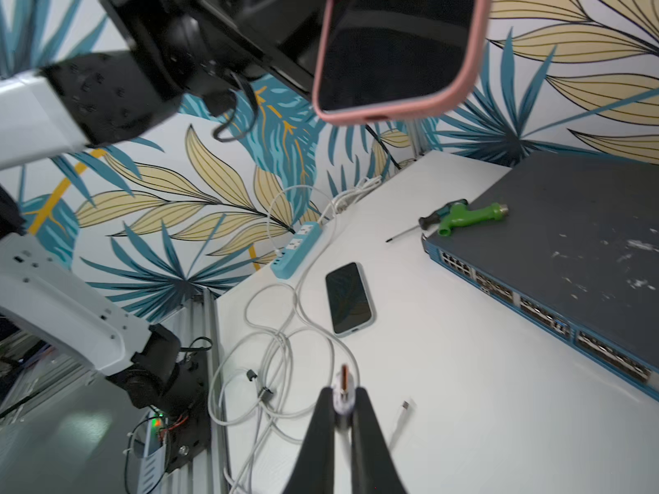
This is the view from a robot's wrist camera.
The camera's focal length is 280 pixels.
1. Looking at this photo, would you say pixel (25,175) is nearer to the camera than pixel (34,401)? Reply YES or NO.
YES
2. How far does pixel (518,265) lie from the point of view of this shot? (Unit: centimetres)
approximately 36.2 cm
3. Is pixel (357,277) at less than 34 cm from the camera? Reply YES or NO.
NO
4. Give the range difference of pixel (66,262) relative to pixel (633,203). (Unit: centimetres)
approximately 27.6 cm
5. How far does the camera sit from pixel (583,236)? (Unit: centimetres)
approximately 34.9 cm
